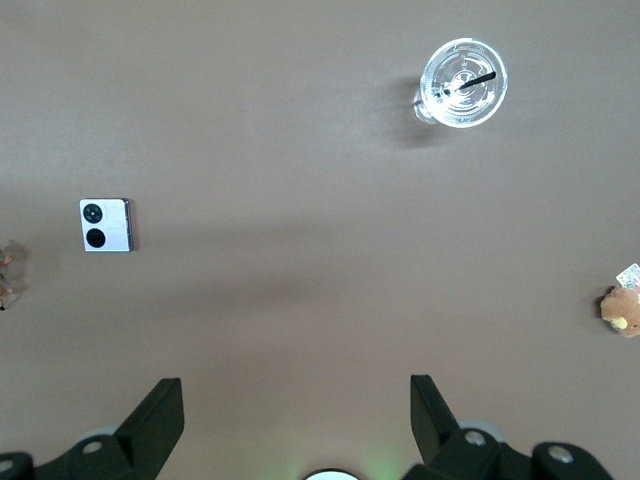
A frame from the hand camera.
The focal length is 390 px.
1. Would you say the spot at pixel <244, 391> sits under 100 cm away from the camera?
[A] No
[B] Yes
[B]
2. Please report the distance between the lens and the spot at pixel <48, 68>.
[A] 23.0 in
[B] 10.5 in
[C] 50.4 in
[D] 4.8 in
[A]
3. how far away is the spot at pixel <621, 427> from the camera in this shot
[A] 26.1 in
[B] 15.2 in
[A]
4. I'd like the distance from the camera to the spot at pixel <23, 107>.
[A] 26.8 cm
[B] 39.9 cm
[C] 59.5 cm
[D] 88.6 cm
[C]
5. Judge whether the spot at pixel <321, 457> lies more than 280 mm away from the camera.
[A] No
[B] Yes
[B]
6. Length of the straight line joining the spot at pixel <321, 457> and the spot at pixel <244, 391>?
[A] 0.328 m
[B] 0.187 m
[B]
